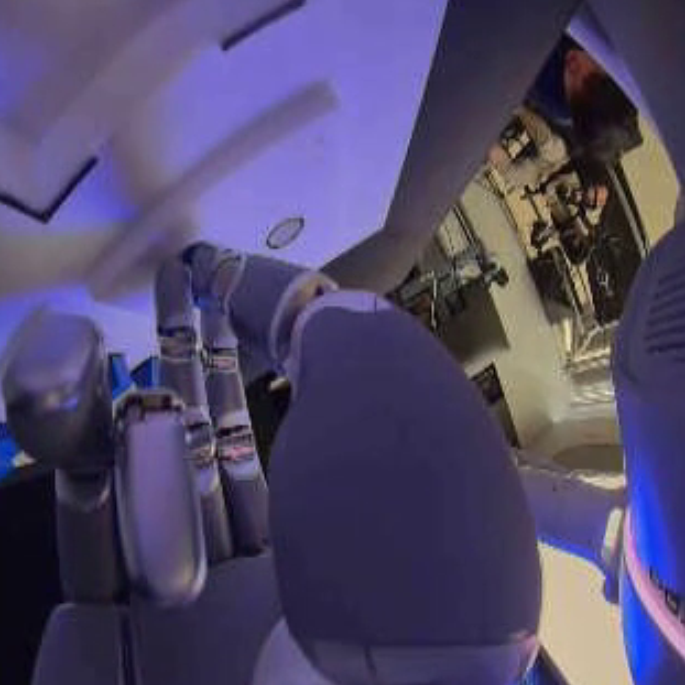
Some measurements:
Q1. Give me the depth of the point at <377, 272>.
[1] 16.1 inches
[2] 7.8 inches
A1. [1] 16.1 inches

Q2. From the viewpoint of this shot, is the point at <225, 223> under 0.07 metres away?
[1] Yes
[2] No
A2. [2] No

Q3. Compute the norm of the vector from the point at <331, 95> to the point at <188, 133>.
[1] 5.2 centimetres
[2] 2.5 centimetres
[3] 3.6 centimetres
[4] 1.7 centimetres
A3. [1] 5.2 centimetres

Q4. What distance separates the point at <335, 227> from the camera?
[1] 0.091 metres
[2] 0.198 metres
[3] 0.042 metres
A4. [2] 0.198 metres

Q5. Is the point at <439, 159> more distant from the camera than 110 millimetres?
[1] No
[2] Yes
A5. [2] Yes

